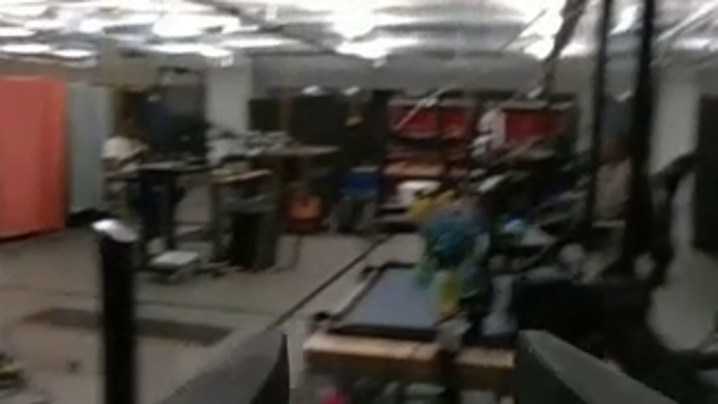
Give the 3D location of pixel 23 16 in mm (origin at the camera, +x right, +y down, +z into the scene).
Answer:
(-2620, -1439, 5660)

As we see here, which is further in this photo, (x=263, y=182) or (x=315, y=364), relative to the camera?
(x=263, y=182)

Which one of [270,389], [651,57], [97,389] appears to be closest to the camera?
[270,389]

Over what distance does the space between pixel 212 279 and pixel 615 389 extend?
590.8 cm

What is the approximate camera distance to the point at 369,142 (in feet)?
19.544

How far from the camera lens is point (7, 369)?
3698mm

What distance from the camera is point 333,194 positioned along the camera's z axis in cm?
605.9

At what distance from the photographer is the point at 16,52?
5627mm

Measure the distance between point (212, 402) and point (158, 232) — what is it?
6066 millimetres

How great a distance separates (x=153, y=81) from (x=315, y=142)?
1.387 meters

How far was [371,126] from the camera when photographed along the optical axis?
19.504ft

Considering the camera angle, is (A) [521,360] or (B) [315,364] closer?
(A) [521,360]

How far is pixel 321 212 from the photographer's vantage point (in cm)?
606.1

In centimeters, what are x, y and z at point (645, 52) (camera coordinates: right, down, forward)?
(65.8, -34.2, 170.5)

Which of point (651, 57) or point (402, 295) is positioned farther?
point (402, 295)

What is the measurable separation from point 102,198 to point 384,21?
2677 mm

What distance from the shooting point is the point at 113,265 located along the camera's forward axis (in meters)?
2.610

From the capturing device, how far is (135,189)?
5.887 meters

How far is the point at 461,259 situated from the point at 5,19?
491.7 centimetres

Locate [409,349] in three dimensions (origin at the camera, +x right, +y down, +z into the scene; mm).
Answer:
(120, 358, 1753)

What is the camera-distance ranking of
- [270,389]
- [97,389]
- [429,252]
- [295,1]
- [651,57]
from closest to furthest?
1. [270,389]
2. [651,57]
3. [429,252]
4. [97,389]
5. [295,1]

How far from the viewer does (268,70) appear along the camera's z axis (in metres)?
5.957

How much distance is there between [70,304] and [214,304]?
0.988 m
